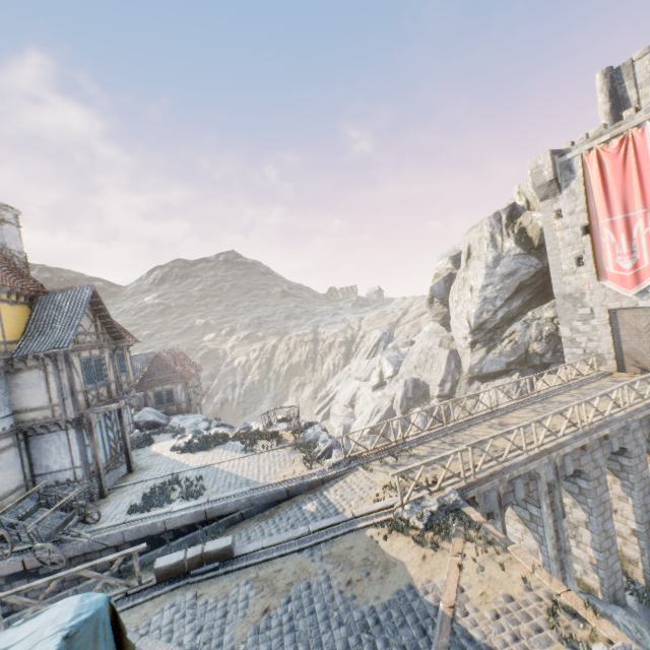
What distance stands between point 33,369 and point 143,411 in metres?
13.3

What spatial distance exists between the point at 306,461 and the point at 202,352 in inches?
2470

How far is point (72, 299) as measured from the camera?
15.6 meters

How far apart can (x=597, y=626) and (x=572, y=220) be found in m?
22.3

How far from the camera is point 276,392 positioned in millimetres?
57125

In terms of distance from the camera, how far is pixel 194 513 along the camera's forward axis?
12.2 meters

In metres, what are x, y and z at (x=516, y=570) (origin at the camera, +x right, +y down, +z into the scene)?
(4.36, 5.58, 7.40)

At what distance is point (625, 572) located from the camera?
50.3 feet

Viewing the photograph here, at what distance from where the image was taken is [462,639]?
20.0 ft

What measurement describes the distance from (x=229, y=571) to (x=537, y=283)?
27.3 m

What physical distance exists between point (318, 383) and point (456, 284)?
30.9 metres

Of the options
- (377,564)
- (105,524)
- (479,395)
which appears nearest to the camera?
(377,564)

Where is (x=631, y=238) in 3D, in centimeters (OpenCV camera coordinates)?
(1718, -487, 1823)

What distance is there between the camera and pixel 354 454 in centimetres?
1411

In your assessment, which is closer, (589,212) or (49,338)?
(49,338)

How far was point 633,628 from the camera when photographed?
40.1ft

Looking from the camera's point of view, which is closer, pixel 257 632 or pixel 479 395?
pixel 257 632

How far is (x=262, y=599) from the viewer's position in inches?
306

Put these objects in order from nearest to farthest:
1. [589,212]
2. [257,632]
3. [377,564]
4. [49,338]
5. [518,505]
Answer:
1. [257,632]
2. [377,564]
3. [518,505]
4. [49,338]
5. [589,212]

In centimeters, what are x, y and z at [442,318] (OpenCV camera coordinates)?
(1366, -77, 3784)

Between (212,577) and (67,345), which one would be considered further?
(67,345)

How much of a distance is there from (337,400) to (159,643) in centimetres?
4133

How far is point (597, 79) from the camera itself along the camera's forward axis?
2242 centimetres
